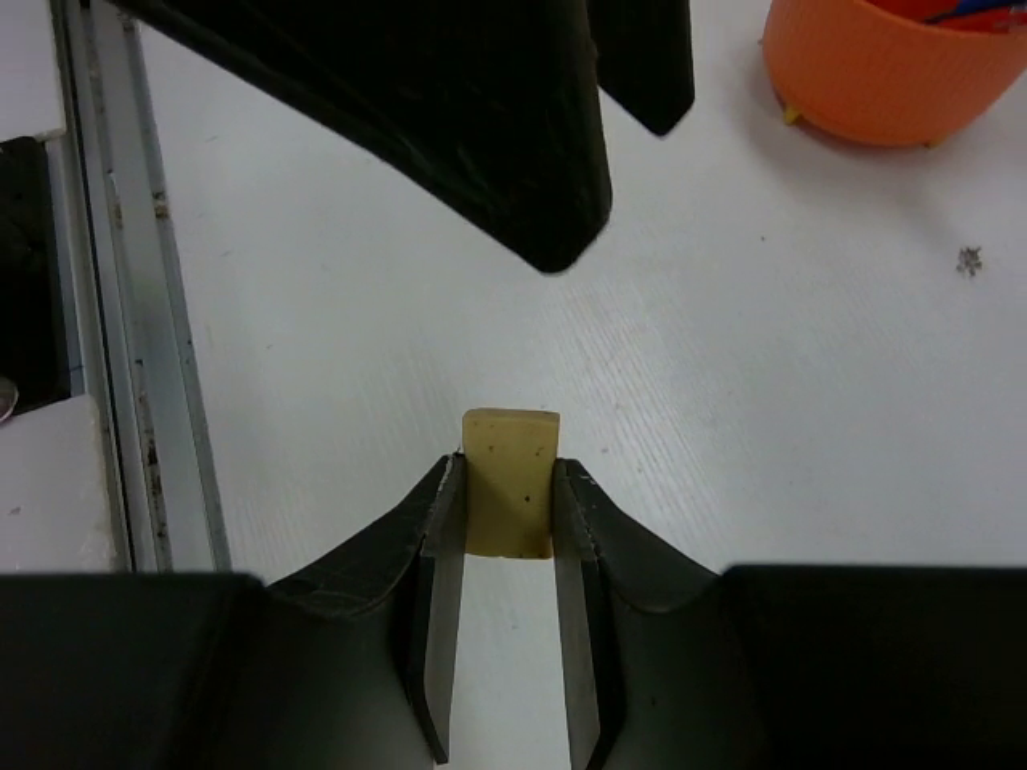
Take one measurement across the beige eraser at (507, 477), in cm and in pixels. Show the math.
Real span ≈ 3.4 cm
Endpoints: (504, 556), (511, 409)
Apparent span = sqrt((511 - 504)^2 + (556 - 409)^2) = 147 px
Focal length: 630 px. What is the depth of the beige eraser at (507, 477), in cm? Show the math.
Depth = focal length * real span / apparent span = 630 * 3.4 / 147 = 14.6 cm
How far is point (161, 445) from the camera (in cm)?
33.3
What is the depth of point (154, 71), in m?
0.437
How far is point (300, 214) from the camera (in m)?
0.386
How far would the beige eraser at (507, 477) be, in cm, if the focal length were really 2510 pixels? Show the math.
Depth = focal length * real span / apparent span = 2510 * 3.4 / 147 = 58.1 cm
